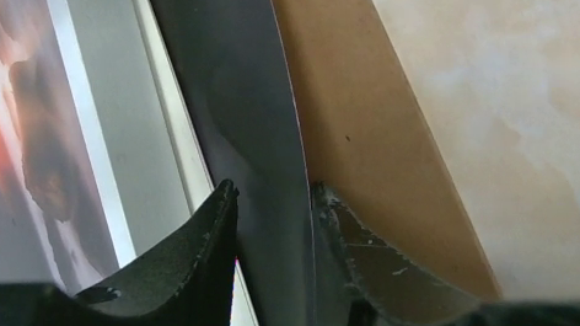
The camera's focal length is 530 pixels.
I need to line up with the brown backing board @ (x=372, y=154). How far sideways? Right 26 mm.
